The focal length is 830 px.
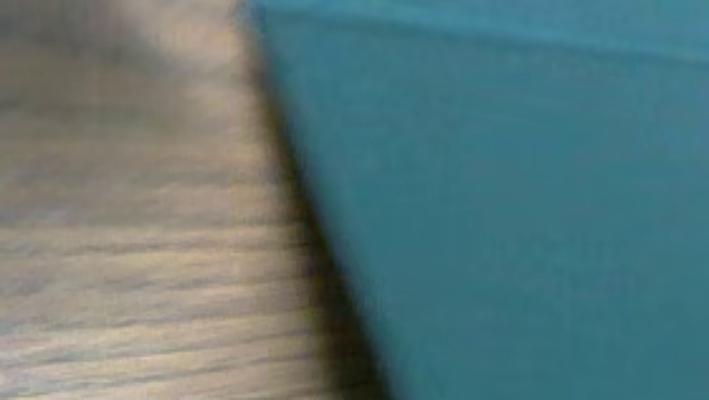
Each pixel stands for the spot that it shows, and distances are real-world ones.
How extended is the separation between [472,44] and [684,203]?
79mm

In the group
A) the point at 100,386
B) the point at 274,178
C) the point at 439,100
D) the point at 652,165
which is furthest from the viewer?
the point at 652,165

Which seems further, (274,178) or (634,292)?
(634,292)

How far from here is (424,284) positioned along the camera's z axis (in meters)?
0.168

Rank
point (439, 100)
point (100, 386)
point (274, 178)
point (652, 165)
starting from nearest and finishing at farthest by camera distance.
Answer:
point (100, 386)
point (274, 178)
point (439, 100)
point (652, 165)

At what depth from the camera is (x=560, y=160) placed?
20.8 cm

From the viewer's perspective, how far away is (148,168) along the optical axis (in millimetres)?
157

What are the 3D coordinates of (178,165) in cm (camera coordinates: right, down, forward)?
(-3.2, -0.6, 16.1)

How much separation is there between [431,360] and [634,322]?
0.061 metres

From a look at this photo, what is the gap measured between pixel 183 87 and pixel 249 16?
0.069 ft

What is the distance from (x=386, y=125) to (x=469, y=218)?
2.7 cm

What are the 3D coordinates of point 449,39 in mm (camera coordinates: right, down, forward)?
(24, -39, 203)

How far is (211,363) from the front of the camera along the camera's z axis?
0.162 m

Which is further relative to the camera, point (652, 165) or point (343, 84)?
point (652, 165)

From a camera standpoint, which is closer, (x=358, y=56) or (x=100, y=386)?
(x=100, y=386)

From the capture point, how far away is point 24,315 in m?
0.142

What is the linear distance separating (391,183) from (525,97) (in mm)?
55

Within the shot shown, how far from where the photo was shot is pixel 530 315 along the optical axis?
177mm

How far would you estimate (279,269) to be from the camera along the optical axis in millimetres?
173

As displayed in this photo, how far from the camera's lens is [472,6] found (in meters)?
0.208

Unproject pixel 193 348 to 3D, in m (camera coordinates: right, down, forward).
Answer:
(-0.030, 0.028, 0.160)

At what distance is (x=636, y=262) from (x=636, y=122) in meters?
0.050

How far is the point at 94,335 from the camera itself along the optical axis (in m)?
0.149
